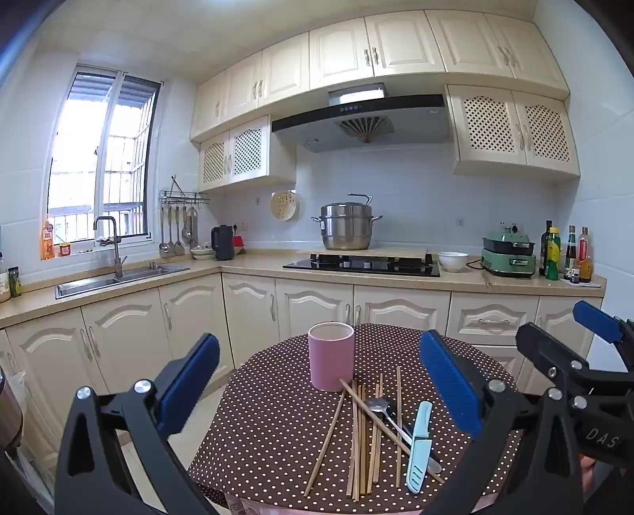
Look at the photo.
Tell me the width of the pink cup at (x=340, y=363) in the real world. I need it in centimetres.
approx. 8.2 cm
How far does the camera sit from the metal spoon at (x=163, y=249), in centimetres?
approx. 160.0 cm
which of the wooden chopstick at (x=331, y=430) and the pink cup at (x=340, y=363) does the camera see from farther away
the pink cup
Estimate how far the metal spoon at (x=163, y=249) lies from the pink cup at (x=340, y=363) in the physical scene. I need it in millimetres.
approx. 1739 mm
